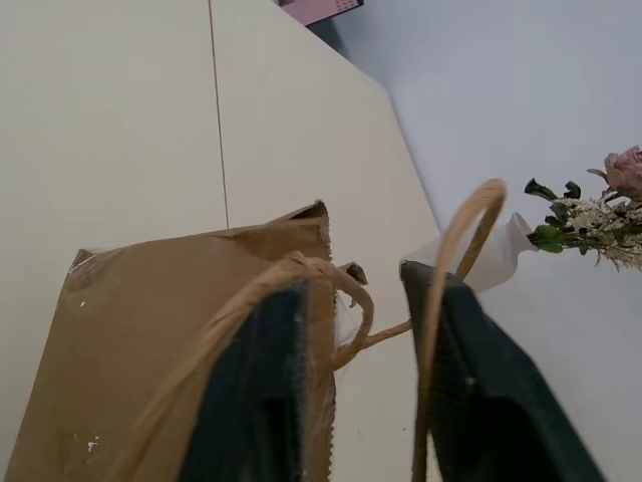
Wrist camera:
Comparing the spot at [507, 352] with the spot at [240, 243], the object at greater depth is the spot at [240, 243].
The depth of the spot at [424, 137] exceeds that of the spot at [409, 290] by 28 in.
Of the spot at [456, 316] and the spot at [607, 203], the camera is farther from the spot at [607, 203].
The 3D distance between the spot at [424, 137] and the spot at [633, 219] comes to 20 in.
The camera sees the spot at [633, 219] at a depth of 14 in.
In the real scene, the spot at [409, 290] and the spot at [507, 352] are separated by 1 in, point to point.
